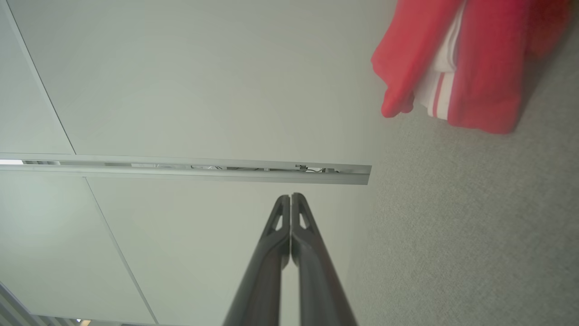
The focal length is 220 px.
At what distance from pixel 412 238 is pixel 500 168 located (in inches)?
5.72

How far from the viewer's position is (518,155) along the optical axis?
136 millimetres

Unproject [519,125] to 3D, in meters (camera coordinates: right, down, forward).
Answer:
(0.149, -0.023, 0.137)

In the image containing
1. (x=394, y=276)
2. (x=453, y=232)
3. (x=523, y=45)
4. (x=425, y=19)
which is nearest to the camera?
(x=523, y=45)

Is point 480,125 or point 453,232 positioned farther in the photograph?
point 453,232

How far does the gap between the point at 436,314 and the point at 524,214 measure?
14.0cm

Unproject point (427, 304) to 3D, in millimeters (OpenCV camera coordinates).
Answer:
(145, 149, 224)

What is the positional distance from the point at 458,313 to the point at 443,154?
5.50 inches

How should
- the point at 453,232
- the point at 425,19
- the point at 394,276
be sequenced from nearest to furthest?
the point at 425,19, the point at 453,232, the point at 394,276

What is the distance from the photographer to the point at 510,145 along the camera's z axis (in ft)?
0.466

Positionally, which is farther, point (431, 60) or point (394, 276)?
point (394, 276)

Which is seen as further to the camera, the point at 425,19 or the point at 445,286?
the point at 445,286

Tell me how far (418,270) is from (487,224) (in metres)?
0.117

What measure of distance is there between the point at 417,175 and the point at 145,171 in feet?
2.206

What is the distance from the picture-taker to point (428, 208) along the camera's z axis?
23.3cm

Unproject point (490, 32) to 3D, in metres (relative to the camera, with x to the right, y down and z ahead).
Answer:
(0.113, -0.072, 0.117)

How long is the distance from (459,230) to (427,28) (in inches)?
6.36

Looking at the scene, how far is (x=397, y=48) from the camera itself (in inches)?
7.48

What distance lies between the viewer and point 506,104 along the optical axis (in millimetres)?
133

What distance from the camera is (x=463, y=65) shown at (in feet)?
0.443

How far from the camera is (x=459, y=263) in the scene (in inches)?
7.17

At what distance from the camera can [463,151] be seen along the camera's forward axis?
0.608 feet

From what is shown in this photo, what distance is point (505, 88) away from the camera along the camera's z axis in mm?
128
